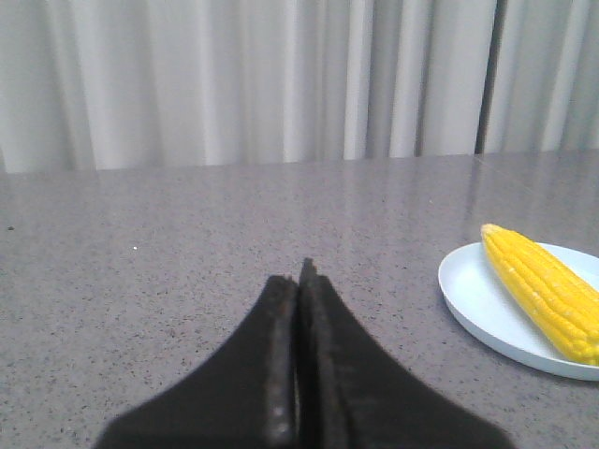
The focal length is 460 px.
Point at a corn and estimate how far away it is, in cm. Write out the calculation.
Position in the image: (554, 296)
Edges: (524, 309), (570, 270)
Apparent size = sqrt((570 - 524)^2 + (309 - 270)^2) = 60 px
True size: about 4.9 cm
Depth = focal length * true size / apparent size = 460 * 4.9 / 60 = 37.6 cm
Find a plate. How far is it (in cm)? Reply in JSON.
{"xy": [479, 301], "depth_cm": 40.1}
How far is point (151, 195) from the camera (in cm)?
65.1
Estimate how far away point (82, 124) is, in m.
0.746
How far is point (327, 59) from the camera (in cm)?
76.7
